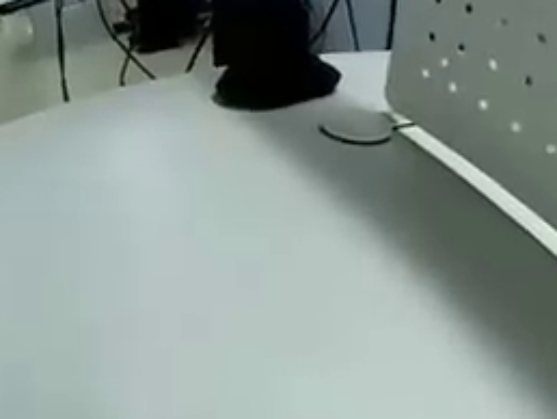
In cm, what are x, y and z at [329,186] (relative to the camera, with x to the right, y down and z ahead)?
(2.8, -1.3, 25.1)

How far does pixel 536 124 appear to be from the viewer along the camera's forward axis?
0.209 metres

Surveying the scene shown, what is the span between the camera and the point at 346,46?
226.4 cm

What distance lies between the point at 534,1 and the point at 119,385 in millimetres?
253

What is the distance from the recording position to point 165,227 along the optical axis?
21.8 cm

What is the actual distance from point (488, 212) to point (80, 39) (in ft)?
13.170

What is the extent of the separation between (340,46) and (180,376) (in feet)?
7.734

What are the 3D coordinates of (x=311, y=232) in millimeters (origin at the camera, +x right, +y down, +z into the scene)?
(16, 11, 217)

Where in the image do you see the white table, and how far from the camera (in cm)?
[57,333], 16.2 cm

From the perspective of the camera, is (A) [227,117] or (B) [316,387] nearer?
(B) [316,387]

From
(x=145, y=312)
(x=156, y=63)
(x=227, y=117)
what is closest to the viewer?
(x=145, y=312)

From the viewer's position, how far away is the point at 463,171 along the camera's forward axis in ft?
0.893

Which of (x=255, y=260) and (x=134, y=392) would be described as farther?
(x=255, y=260)

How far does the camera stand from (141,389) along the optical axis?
0.144 metres

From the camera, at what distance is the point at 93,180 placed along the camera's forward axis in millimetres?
257

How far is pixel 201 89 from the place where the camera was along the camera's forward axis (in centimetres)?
37.5

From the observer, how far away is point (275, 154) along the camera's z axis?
0.281m

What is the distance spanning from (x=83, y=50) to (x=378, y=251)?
3.907 meters
